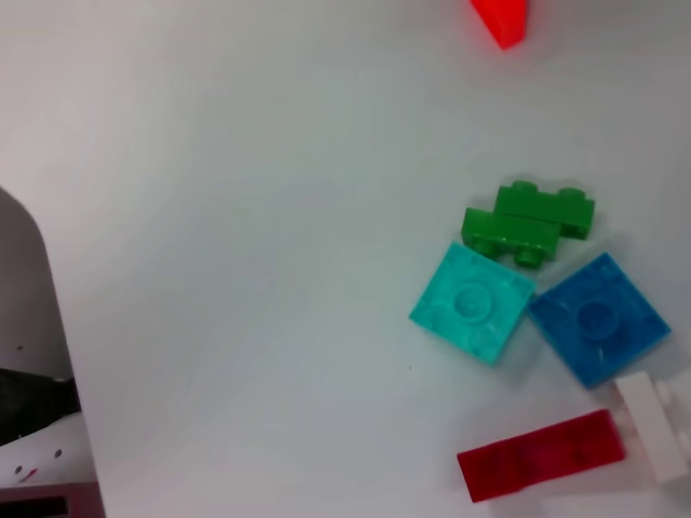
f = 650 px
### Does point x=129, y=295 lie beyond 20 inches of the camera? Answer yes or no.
No

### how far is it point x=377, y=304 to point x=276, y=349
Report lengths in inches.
About 1.6 inches

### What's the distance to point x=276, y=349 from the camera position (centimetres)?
About 24.1 centimetres

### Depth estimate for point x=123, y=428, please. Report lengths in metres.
About 0.247 metres

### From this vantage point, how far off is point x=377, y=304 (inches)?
About 9.3 inches

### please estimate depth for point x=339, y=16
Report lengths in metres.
About 0.272 metres

